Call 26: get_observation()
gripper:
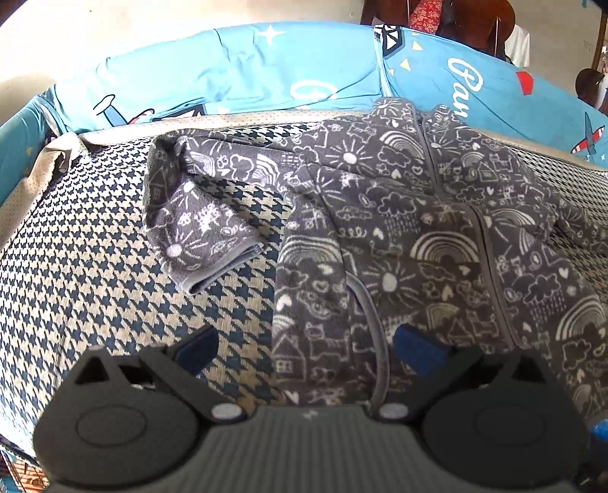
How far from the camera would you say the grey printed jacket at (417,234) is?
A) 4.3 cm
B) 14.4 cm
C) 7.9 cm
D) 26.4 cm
D
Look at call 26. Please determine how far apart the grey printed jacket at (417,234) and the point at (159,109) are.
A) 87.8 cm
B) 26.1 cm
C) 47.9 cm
C
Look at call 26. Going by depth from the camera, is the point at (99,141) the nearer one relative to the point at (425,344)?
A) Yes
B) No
B
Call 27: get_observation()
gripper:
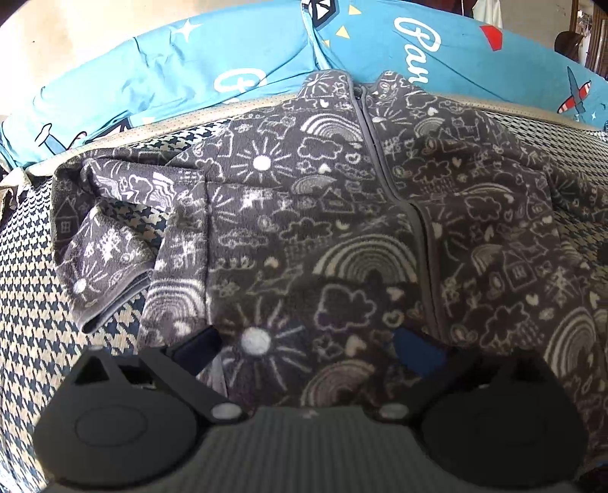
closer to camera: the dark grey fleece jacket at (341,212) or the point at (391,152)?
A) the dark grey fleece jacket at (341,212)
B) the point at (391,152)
A
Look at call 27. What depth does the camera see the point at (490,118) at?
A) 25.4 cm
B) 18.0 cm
A
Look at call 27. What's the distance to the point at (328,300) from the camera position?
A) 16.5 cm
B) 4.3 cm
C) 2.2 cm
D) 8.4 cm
A
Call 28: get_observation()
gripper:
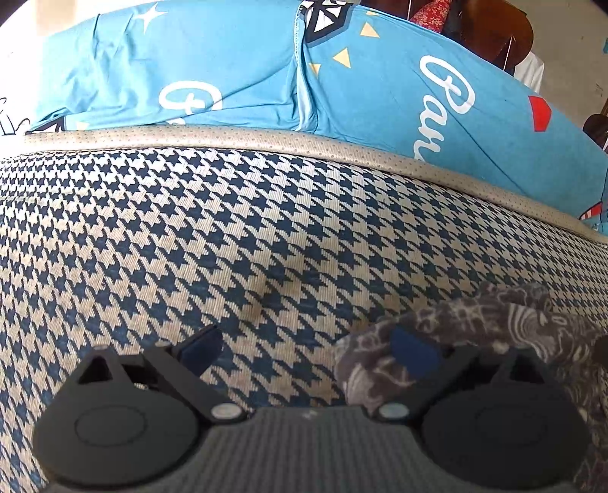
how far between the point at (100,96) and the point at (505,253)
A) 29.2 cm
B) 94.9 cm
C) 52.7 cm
C
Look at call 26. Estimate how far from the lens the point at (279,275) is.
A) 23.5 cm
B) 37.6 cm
A
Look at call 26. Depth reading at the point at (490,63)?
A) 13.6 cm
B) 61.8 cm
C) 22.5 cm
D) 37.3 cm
D
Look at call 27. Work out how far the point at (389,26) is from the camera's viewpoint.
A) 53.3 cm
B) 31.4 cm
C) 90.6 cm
B
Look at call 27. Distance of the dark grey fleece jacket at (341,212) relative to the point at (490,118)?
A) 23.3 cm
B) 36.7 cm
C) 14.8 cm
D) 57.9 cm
A
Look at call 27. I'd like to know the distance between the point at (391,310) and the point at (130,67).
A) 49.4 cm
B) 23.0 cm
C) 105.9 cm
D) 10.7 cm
A
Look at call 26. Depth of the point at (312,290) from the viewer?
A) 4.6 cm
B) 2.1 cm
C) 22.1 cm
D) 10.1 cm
C
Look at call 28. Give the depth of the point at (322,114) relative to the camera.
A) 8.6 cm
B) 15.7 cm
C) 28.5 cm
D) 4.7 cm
C
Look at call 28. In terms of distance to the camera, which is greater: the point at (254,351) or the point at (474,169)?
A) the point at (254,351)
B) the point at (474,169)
B
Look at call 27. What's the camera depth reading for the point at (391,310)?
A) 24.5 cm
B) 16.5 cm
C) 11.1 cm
B
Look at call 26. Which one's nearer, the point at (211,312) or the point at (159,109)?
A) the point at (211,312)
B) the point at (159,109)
A
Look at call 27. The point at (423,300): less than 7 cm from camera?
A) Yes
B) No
B
